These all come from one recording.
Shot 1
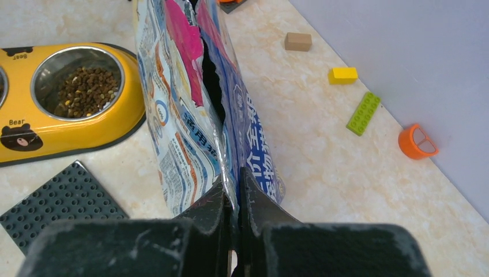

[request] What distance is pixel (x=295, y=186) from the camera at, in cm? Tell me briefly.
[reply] Approximately 43.3 cm.
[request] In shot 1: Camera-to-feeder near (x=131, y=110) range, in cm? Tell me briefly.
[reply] About 41.5 cm from the camera.
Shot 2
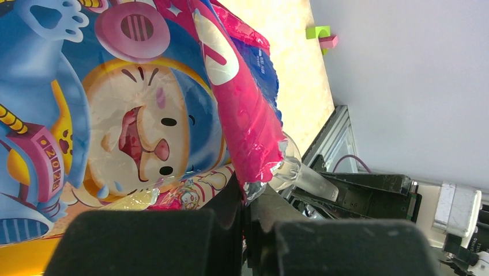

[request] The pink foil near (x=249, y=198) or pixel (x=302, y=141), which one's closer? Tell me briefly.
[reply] Closer: the pink foil near (x=249, y=198)
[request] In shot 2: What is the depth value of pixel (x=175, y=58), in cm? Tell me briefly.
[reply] Around 13.7 cm.
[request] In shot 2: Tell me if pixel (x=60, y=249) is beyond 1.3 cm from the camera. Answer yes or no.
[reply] yes
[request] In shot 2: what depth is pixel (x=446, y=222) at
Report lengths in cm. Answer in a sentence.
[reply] It's 20.2 cm away.
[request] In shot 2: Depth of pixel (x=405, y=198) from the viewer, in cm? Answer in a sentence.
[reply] I'd say 25.9 cm.
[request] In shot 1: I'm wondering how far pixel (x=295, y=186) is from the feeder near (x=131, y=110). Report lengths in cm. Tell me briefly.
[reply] Straight line: 30.7 cm.
